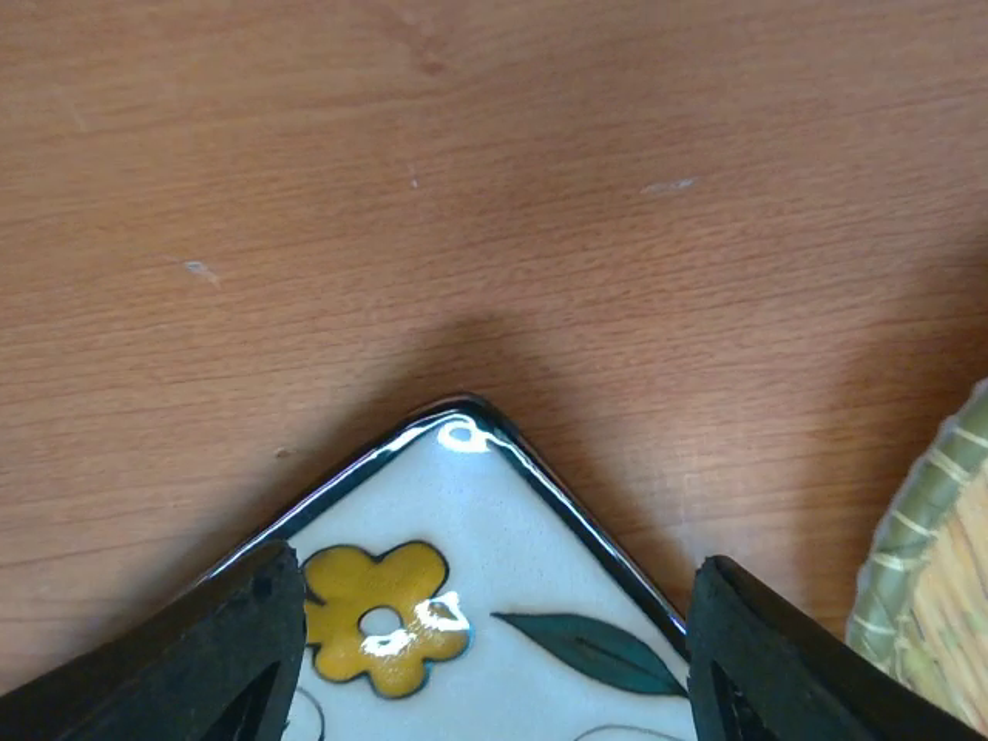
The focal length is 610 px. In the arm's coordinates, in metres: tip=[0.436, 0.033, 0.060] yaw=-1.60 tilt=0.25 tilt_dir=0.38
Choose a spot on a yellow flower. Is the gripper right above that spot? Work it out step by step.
Yellow flower: pixel (351, 582)
Going straight down, the gripper lands at: (517, 489)
Error right in the image: about -0.038 m
Error up in the image: about -0.026 m
Image right, in the arm's axes = (cos(yaw), sin(yaw)) = (cos(-1.60), sin(-1.60)) = (-0.029, -1.000)
Image up, in the arm's axes = (-sin(yaw), cos(yaw)) = (1.000, -0.029)
Move = error right * image right + error up * image up = -0.038 * (-0.029, -1.000) + (-0.026) * (1.000, -0.029) = (-0.025, 0.039) m
Target = tip + move = (0.436, 0.033) + (-0.025, 0.039) = (0.411, 0.072) m
Distance to move = sqrt((-0.025)^2 + 0.039^2) = 0.046 m
Lined up (within 0.02 m)? 0.046 >= 0.02, so no
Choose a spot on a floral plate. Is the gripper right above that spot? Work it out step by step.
Floral plate: pixel (474, 610)
Going straight down, the gripper lands at: (517, 489)
Error right in the image: about -0.011 m
Error up in the image: about -0.033 m
Image right, in the arm's axes = (cos(yaw), sin(yaw)) = (cos(-1.60), sin(-1.60)) = (-0.029, -1.000)
Image up, in the arm's axes = (-sin(yaw), cos(yaw)) = (1.000, -0.029)
Move = error right * image right + error up * image up = -0.011 * (-0.029, -1.000) + (-0.033) * (1.000, -0.029) = (-0.033, 0.012) m
Target = tip + move = (0.436, 0.033) + (-0.033, 0.012) = (0.403, 0.045) m
Distance to move = sqrt((-0.033)^2 + 0.012^2) = 0.035 m
Lined up (within 0.02 m)? 0.035 >= 0.02, so no
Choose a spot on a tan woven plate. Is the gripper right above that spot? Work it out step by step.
Tan woven plate: pixel (917, 624)
Going straight down, the gripper lands at: (517, 489)
Error right in the image: about 0.083 m
Error up in the image: about -0.029 m
Image right, in the arm's axes = (cos(yaw), sin(yaw)) = (cos(-1.60), sin(-1.60)) = (-0.029, -1.000)
Image up, in the arm's axes = (-sin(yaw), cos(yaw)) = (1.000, -0.029)
Move = error right * image right + error up * image up = 0.083 * (-0.029, -1.000) + (-0.029) * (1.000, -0.029) = (-0.031, -0.082) m
Target = tip + move = (0.436, 0.033) + (-0.031, -0.082) = (0.405, -0.049) m
Distance to move = sqrt((-0.031)^2 + (-0.082)^2) = 0.088 m
Lined up (within 0.02 m)? 0.088 >= 0.02, so no
